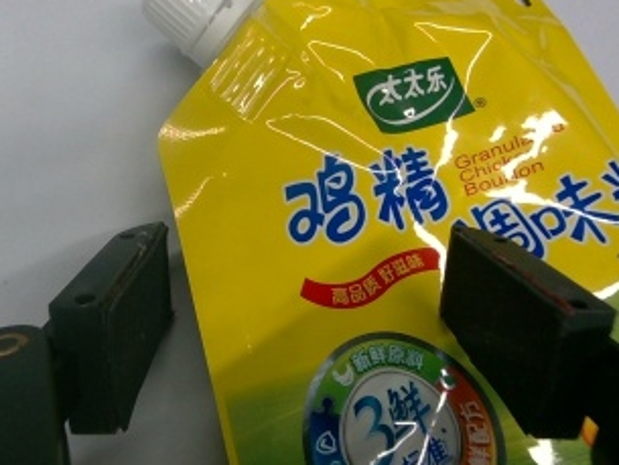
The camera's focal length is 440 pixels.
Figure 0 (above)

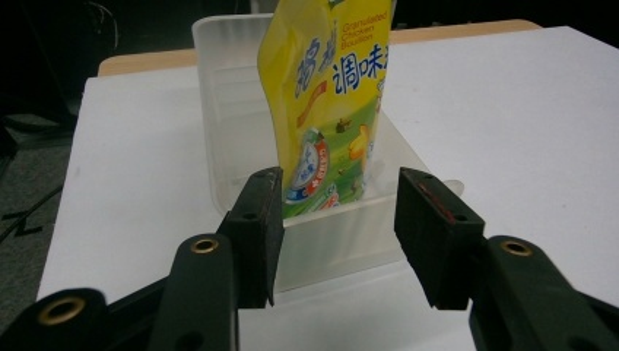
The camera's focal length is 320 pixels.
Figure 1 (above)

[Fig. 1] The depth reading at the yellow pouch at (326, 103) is 15.5 cm.
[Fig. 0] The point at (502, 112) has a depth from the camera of 12.9 cm.
